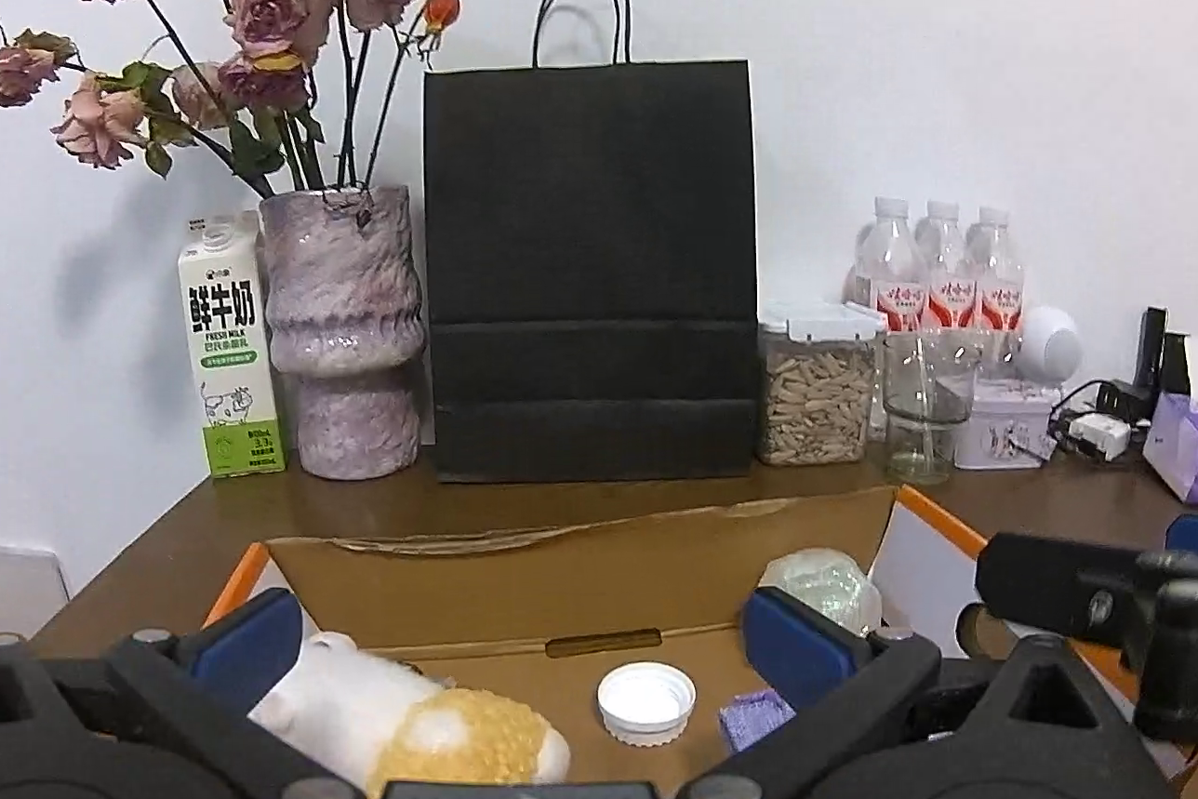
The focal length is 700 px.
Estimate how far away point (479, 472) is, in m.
0.563
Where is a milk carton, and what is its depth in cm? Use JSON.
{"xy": [229, 356], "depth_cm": 56.9}
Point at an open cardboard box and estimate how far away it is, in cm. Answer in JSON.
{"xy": [491, 591], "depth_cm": 32.9}
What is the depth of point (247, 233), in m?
0.558
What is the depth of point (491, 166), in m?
0.503
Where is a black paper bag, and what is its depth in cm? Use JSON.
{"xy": [589, 263], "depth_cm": 51.6}
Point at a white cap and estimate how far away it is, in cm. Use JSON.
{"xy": [645, 707], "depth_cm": 27.0}
